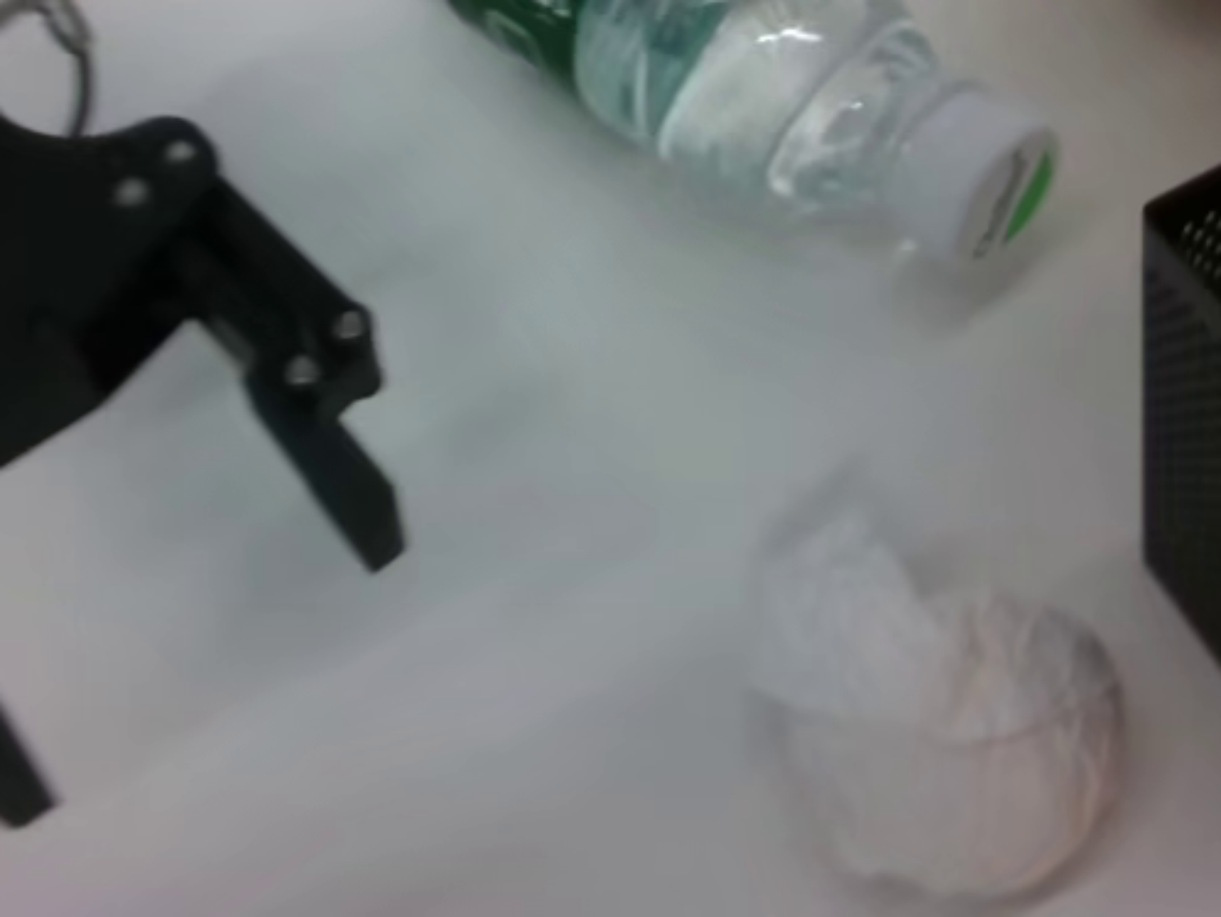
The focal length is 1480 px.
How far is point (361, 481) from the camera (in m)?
0.24
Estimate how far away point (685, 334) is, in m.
0.32
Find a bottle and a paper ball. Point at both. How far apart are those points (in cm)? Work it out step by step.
Bottle: pixel (719, 13), depth ≈ 30.6 cm
Paper ball: pixel (940, 734), depth ≈ 26.2 cm
Difference across the image ≈ 14.0 cm
Depth difference = 30.6 - 26.2 = 4.4 cm
Total distance = √(difference across the image² + depth difference²) = √(14.0² + 4.4²) = 14.7 cm
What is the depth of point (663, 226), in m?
0.34
